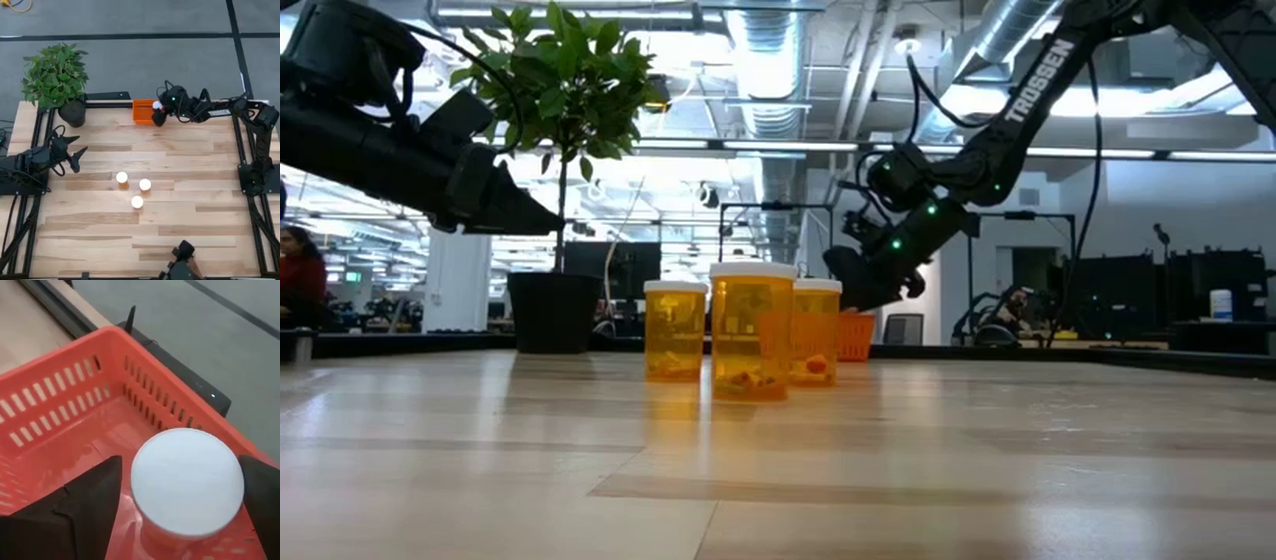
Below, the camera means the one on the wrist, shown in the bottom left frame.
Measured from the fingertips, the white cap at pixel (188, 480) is 1.6 cm away.
